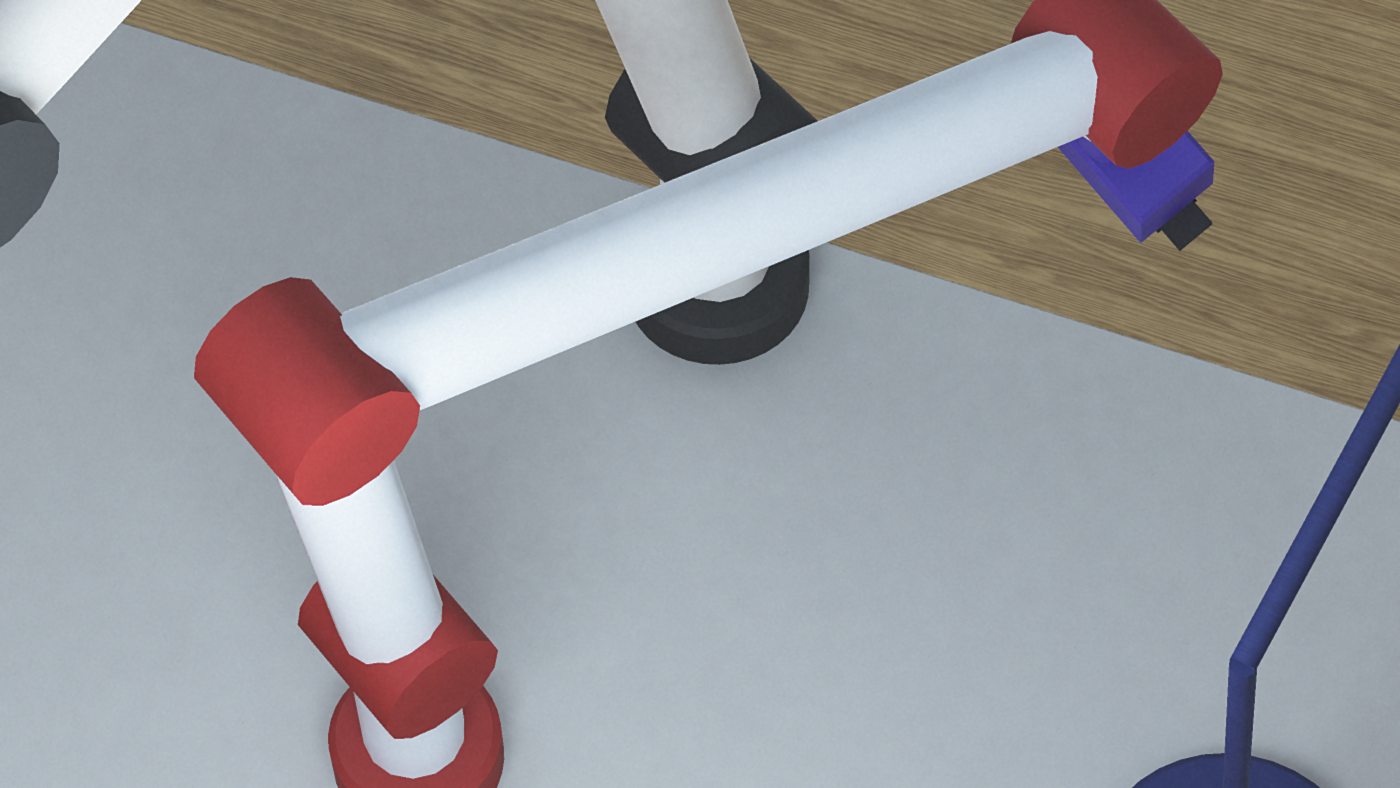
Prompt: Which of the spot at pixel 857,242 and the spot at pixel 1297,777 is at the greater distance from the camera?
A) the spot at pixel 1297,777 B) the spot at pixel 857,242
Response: B

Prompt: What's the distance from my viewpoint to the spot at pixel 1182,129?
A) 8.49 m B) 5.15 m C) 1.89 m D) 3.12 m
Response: C

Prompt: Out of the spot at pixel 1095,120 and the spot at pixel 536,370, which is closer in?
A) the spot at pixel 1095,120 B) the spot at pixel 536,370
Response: A

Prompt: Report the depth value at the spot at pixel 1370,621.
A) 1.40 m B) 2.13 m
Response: B

